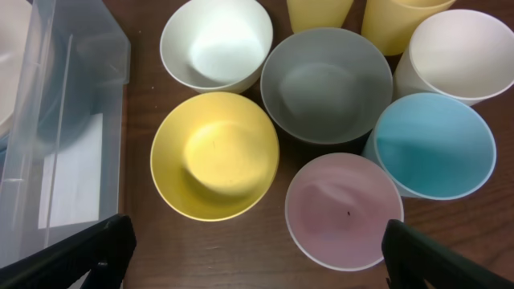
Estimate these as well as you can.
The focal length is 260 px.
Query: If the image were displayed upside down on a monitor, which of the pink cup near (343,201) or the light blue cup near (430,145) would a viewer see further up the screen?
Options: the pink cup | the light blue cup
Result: the pink cup
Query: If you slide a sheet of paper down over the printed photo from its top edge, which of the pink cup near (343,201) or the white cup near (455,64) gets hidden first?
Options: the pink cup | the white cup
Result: the white cup
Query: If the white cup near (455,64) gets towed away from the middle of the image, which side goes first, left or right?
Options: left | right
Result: right
